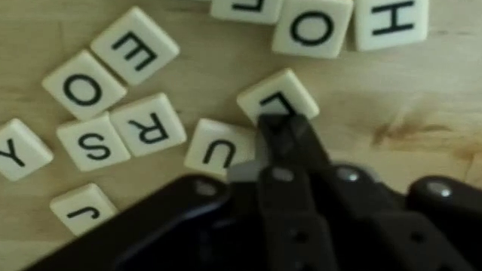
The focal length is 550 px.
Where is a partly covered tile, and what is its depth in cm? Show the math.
Position in the image: (278, 93)
Edges: (250, 119), (306, 89)
Apparent size = sqrt((306 - 250)**2 + (119 - 89)**2) = 64 px
Physical size ~ 1.9 cm
Distance from the camera = focal length * physical size / apparent size = 550 * 1.9 / 64 = 16.3 cm
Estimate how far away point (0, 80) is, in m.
0.168
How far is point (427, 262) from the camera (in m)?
0.090
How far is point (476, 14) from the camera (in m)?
0.152
